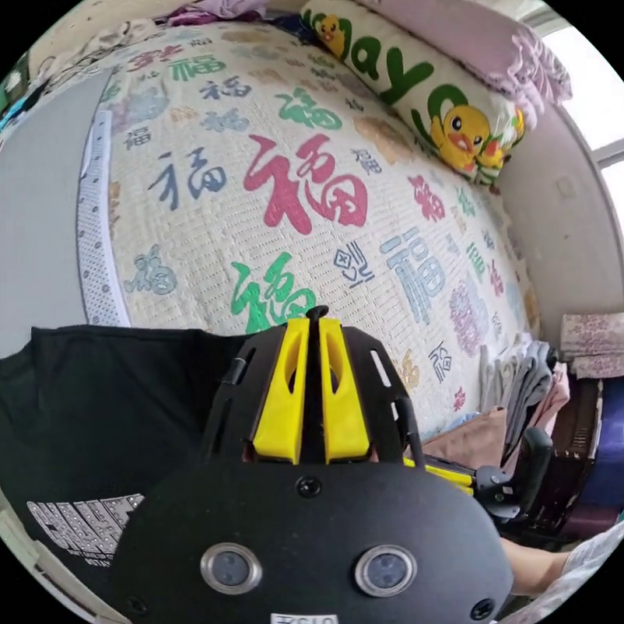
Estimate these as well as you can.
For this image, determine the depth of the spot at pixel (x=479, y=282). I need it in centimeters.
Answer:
60.6 cm
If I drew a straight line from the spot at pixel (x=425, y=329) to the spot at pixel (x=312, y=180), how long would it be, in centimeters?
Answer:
40.8 cm
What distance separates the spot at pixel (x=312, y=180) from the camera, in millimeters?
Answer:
407 mm
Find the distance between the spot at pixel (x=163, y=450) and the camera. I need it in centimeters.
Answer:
23.4 cm
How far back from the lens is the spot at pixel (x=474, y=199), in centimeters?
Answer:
73.0 cm
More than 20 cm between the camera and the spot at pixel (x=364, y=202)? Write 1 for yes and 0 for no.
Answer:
1
